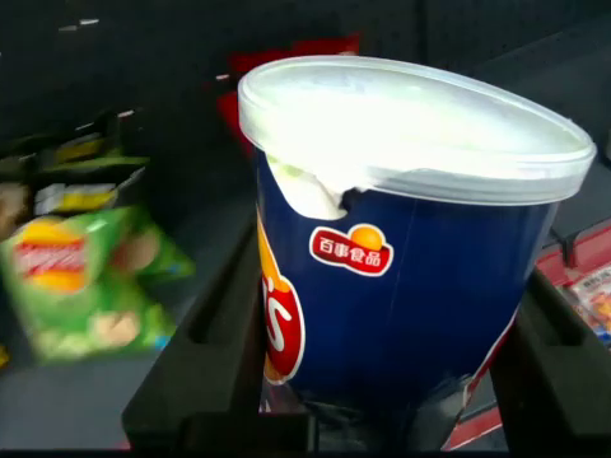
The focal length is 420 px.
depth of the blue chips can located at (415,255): 75 mm
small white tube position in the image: not in this picture
